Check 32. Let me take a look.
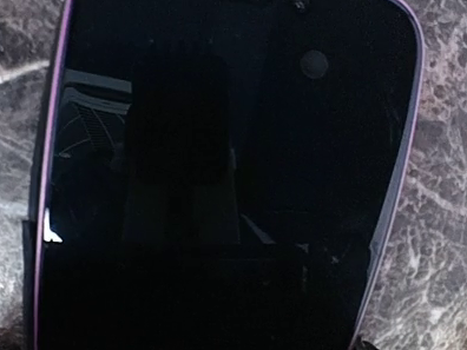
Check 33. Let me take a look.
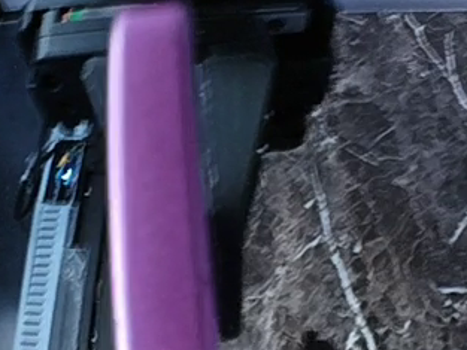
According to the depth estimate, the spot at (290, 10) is 6.2 inches from the camera.
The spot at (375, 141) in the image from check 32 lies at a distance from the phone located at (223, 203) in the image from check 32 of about 1.3 inches.
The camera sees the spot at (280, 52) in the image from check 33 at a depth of 6.7 inches.
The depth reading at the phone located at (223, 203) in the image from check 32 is 3.0 inches.
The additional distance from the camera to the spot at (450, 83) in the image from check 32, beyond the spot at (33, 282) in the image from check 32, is 1.0 inches.
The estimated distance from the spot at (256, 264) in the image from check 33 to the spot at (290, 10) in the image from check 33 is 15.0 inches.
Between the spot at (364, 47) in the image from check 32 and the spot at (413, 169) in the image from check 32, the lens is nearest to the spot at (364, 47) in the image from check 32.
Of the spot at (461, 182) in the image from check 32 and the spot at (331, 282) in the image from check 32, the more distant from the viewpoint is the spot at (461, 182) in the image from check 32.
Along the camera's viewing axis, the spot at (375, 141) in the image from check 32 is 3.1 inches out.
